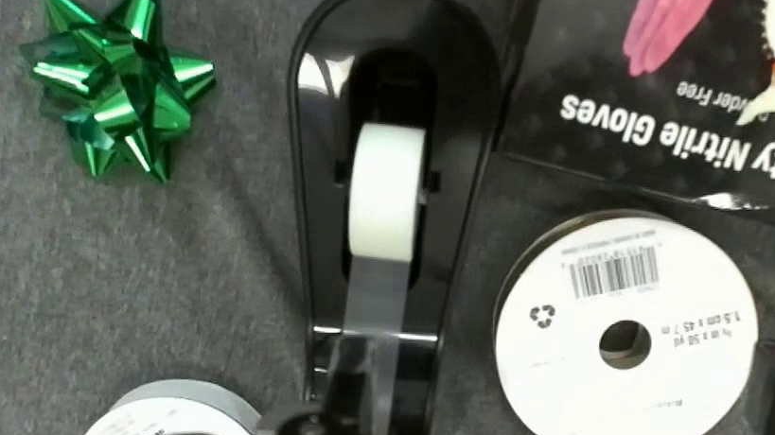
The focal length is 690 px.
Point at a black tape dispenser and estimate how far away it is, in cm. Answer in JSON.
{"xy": [452, 183], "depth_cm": 21.4}
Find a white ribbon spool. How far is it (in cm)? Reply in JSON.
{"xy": [560, 391], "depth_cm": 27.3}
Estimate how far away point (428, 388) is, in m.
0.24
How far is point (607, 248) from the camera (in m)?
0.26
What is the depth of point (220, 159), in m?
0.27
